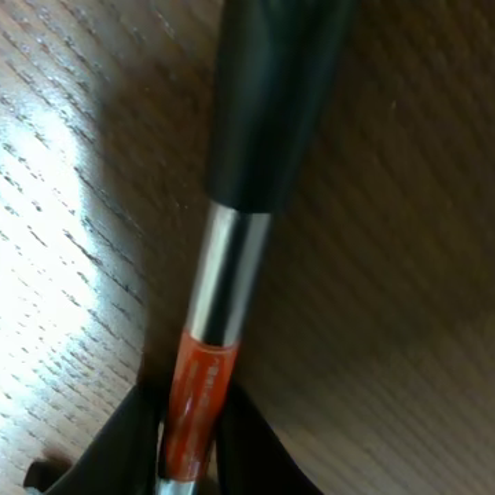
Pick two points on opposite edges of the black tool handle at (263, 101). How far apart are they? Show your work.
True span: about 1.4 cm
Endpoints: (215, 96), (319, 108)
Span in the image = sqrt((319 - 215)^2 + (108 - 96)^2) = 105 px
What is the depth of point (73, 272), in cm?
7.8
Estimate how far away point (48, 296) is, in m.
0.081
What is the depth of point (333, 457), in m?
0.101
